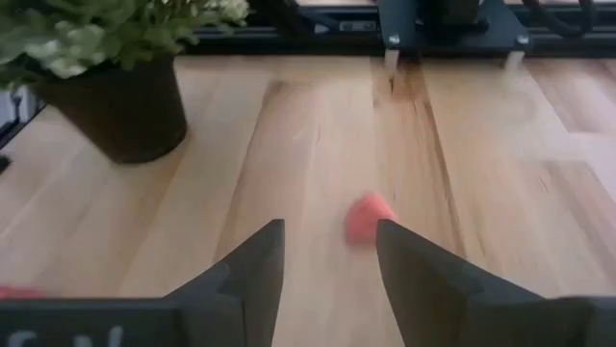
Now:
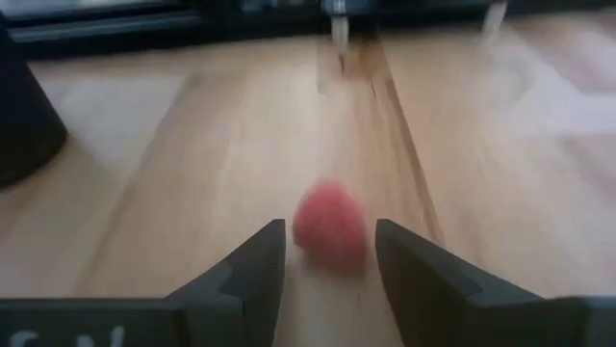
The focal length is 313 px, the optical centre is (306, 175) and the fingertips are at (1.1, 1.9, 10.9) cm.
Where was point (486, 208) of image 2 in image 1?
[491, 210]
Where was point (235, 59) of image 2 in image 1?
[306, 71]
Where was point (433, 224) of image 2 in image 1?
[455, 220]
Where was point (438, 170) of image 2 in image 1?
[460, 179]
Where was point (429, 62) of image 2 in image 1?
[459, 91]
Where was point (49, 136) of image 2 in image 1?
[181, 125]
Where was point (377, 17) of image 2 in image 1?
[421, 49]
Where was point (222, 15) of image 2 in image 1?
[297, 35]
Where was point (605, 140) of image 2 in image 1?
[580, 166]
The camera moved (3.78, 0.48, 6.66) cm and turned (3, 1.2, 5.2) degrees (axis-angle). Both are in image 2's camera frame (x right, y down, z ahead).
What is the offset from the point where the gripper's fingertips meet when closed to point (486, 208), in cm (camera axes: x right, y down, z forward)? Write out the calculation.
Same point in image 1: (491, 210)
Lens distortion: small
Corrected for the turn = (491, 210) rotated by (-3, -1.2, -5.2) degrees = (486, 210)
Shift in y = 210 - 208 = 2 px, too small to triangulate
Depth ≈ 12.2 cm
Right of the camera = (x - centre x) × depth / focal length = (486 - 306) × 12.2 / 313 = 7.0 cm
Down from the camera = (y - centre y) × depth / focal length = (208 - 175) × 12.2 / 313 = 1.3 cm
From the fingertips = (right, down, depth) - fingertips = (7.0, 1.3, 12.2) - (1.1, 1.9, 10.9) = (5.9, -0.6, 1.3) cm
Between the fingers? no
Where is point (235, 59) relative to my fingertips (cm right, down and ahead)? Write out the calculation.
Same point in image 1: (306, 71)
Lens distortion: small
Corrected for the turn = (306, 71) rotated by (-3, -1.2, -5.2) degrees = (291, 90)
Shift in x = 291 - 235 = 56 px
Pixels from centre = 291 - 306 = -15 px
Depth = (focal length × move right - pixels from centre × move ahead) / shift = (313 × 3.78 - (-15) × 6.66) / 56 = (1183.14 - (-99.9)) / 56 = 1283.04 / 56 = 22.9 cm
Right of the camera = (x - centre x) × depth / focal length = (235 - 306) × 22.9 / 313 = -5.2 cm
Down from the camera = (y - centre y) × depth / focal length = (59 - 175) × 22.9 / 313 = -8.5 cm
From the fingertips = (right, down, depth) - fingertips = (-5.2, -8.5, 22.9) - (1.1, 1.9, 10.9) = (-6.3, -10.4, 12.0) cm
Between the fingers? no
